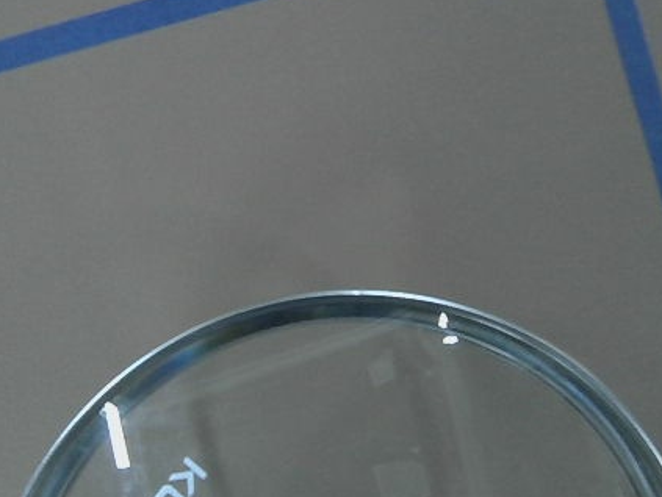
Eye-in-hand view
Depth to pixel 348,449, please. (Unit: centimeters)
~22.4 cm
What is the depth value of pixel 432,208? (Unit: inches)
~9.6 in
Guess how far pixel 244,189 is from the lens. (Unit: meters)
~0.240 m
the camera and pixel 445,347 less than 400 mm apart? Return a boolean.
True
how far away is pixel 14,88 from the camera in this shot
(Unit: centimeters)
~23.7 cm
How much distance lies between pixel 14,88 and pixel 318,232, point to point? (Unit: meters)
~0.109 m
